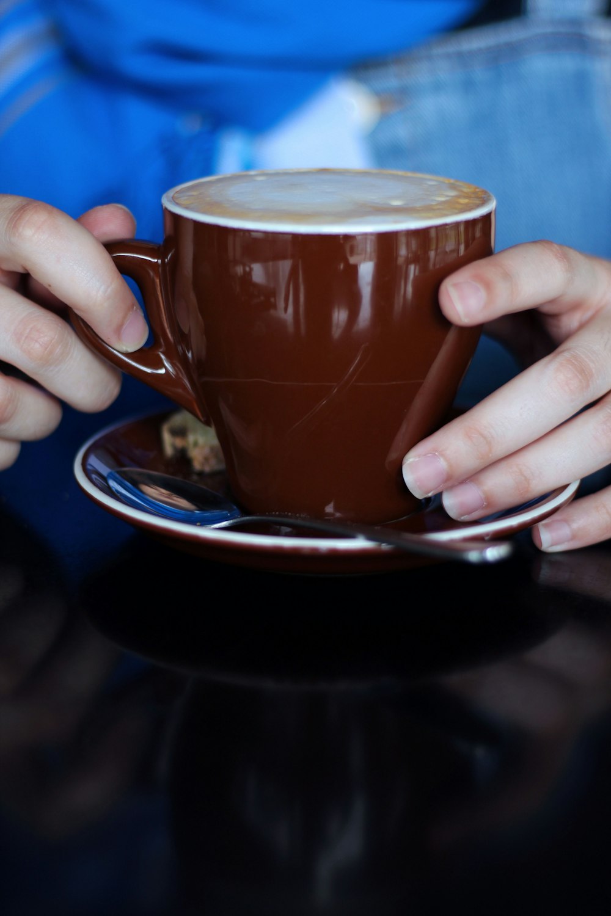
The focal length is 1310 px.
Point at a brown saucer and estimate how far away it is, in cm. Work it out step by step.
Pixel: (272, 543)
Opposite edges: (78, 481), (550, 514)
Size in the image = √((550 − 78)² + (514 − 481)²) = 473 px
Real size ≈ 12.6 cm
Distance = focal length × real size / size in the image = 1310 × 12.6 / 473 = 34.9 cm
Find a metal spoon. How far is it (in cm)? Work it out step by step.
Pixel: (227, 516)
Opposite edges: (106, 481), (504, 558)
Size in the image = √((504 − 106)² + (558 − 481)²) = 405 px
Real size ≈ 11.6 cm
Distance = focal length × real size / size in the image = 1310 × 11.6 / 405 = 37.5 cm
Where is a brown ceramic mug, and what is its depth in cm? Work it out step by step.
Pixel: (310, 327)
Opposite edges: (302, 514), (313, 170)
Size in the image = √((313 − 302)² + (514 − 170)²) = 344 px
Real size ≈ 9.4 cm
Distance = focal length × real size / size in the image = 1310 × 9.4 / 344 = 35.8 cm
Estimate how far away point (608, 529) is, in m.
0.386
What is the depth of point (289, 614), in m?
0.350
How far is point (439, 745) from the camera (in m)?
0.300
